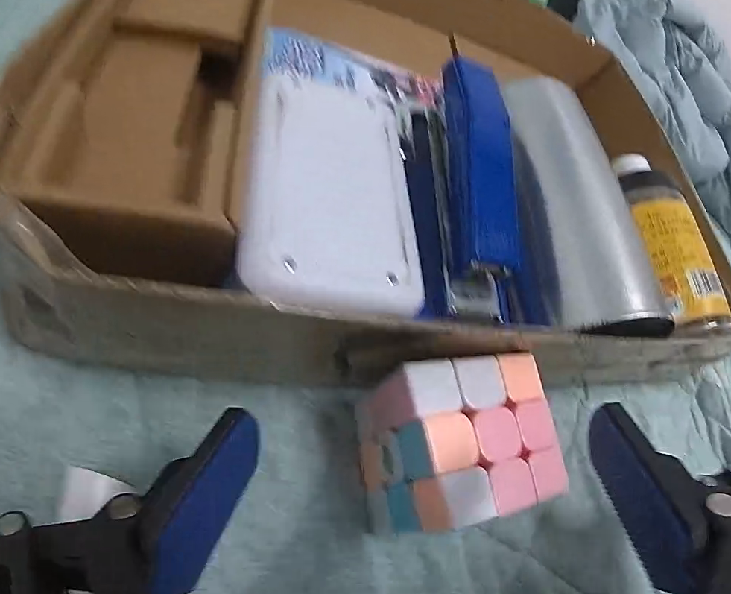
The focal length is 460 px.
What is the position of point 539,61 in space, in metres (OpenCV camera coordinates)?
(0.203, -0.284, 0.471)

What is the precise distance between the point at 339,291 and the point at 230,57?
17.0 cm

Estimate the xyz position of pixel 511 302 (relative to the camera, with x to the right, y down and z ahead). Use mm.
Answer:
(69, 3, 212)

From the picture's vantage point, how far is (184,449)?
17.5cm

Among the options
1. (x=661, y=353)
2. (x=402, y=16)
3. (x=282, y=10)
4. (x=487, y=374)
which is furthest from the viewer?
(x=402, y=16)

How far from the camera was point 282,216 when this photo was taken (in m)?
0.164

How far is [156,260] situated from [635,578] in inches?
12.76

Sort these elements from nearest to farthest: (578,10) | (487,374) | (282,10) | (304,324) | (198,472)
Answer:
1. (198,472)
2. (304,324)
3. (487,374)
4. (282,10)
5. (578,10)

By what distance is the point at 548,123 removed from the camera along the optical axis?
24.8 centimetres

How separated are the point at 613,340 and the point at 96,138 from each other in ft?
0.850

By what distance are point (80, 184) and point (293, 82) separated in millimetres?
107

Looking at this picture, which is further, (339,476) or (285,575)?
(339,476)

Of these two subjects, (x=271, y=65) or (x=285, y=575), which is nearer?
(x=285, y=575)

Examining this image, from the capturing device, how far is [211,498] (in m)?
0.086

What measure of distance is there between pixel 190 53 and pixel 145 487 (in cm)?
22.0

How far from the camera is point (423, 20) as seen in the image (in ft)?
1.400

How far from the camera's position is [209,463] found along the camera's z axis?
0.287 feet

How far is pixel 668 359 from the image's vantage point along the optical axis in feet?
0.836

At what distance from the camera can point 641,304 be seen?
193mm

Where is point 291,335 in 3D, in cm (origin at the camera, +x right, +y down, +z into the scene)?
(-2.5, 1.3, 15.1)

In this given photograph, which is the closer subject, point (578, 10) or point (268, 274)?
point (268, 274)

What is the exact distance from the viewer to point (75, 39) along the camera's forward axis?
152 millimetres

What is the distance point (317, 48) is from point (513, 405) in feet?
0.781
